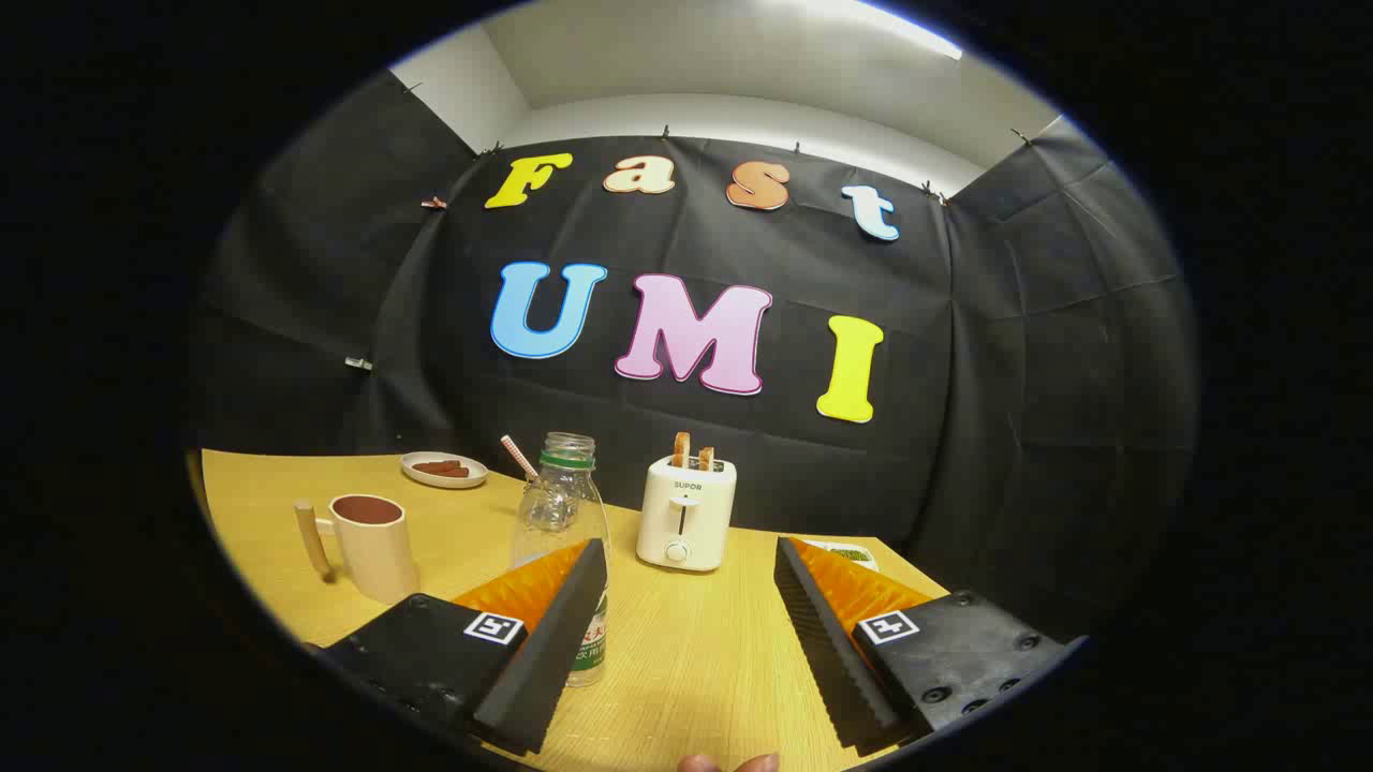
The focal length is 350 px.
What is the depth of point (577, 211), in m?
0.915
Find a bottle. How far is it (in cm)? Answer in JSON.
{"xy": [560, 505], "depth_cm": 19.5}
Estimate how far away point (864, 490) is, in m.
0.776
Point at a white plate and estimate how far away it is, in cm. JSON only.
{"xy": [422, 457], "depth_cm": 63.1}
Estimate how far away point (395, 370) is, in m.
0.885
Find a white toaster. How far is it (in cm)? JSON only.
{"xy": [689, 494], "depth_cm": 44.1}
